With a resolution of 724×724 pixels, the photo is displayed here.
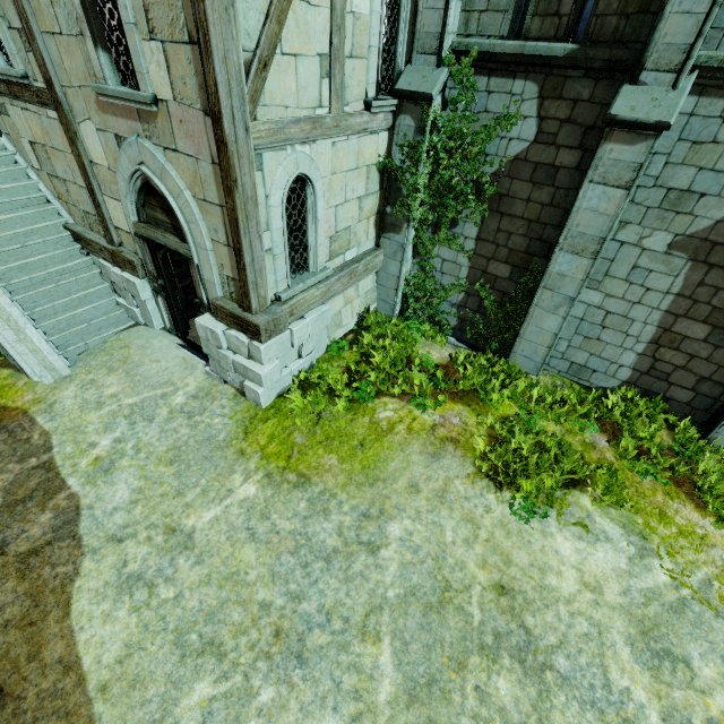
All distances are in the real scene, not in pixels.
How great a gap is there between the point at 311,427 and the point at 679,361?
7.01m

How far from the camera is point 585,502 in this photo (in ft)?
18.6

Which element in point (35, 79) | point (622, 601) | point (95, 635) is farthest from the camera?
point (35, 79)

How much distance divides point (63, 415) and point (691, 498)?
11.0 meters

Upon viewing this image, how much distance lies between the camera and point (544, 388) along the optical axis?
24.2 ft

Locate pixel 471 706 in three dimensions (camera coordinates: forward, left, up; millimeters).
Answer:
(4055, -1223, -3858)

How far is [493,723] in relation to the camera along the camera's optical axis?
156 inches

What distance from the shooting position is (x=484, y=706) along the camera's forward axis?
4.06 metres

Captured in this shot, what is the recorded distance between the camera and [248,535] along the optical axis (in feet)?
17.5

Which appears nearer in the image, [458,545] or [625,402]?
[458,545]

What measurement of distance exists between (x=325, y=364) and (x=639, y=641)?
624 cm

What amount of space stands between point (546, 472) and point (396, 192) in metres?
6.27

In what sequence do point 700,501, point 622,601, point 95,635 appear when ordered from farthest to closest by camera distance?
1. point 700,501
2. point 622,601
3. point 95,635

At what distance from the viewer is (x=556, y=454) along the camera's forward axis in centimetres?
625

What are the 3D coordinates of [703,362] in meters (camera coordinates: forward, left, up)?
(6.61, -6.22, -0.01)

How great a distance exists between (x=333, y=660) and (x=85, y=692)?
2700 millimetres

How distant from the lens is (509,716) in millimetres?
4012

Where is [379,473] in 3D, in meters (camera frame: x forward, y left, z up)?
(6.16, -0.30, -1.90)

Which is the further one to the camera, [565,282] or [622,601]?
[565,282]

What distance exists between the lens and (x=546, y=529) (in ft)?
17.8

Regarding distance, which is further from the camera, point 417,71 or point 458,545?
point 417,71

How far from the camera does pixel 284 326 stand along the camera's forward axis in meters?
6.60

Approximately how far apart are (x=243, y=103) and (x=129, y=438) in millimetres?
5676
